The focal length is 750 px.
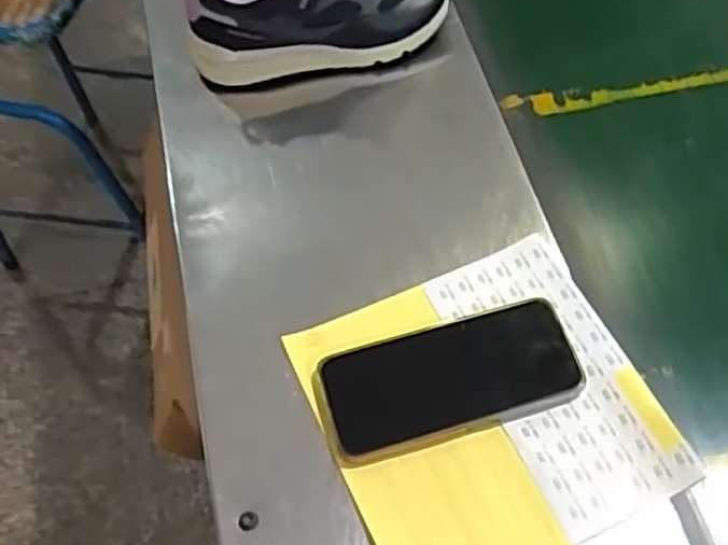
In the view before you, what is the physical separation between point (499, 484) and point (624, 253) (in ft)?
0.91

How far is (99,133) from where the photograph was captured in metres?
1.59

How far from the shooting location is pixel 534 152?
0.67 m

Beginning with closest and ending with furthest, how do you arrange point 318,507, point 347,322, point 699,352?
1. point 318,507
2. point 347,322
3. point 699,352

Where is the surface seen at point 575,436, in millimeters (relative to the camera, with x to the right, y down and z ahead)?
(134, 104, 453)

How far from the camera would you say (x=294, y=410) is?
47.5 cm

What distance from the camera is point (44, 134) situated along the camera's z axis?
5.010 feet

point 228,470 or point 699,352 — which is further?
point 699,352

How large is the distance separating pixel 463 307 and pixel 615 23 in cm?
79.9

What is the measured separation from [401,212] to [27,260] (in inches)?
41.07

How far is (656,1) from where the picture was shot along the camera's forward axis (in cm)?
111.3

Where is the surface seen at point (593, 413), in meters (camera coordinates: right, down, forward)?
(0.147, 0.090, 0.458)

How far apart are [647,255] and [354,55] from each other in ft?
0.97

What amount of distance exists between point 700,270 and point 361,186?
28.9 centimetres

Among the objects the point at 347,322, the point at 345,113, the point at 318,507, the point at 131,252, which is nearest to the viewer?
the point at 318,507

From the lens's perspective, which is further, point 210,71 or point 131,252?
point 131,252

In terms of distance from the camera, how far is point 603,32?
45.81 inches

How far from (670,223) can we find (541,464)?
0.28 meters

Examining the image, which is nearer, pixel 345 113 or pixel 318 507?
pixel 318 507

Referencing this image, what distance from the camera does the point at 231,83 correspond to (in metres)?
0.66

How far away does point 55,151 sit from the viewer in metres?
1.53

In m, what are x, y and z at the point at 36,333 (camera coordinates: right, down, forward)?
(-0.558, 0.115, 1.363)

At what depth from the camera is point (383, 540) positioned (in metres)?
0.42
